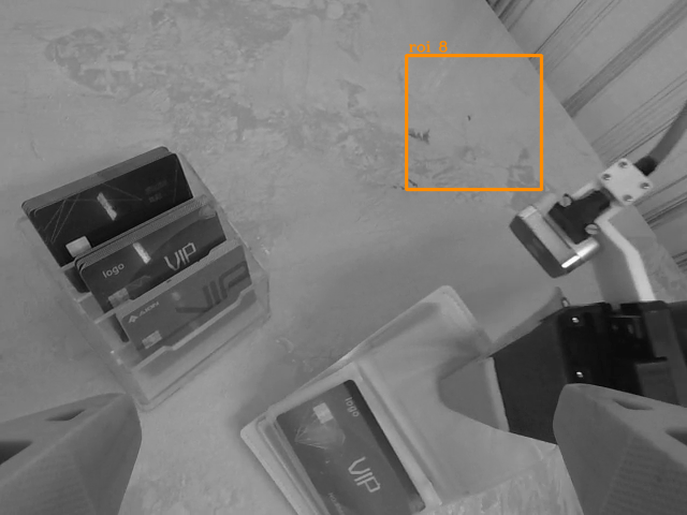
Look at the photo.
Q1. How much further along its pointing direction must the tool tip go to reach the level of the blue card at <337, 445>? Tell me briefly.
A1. Approx. 10.2 cm.

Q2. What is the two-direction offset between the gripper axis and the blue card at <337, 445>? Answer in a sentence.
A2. That's 0.3 cm left and 13.7 cm down.

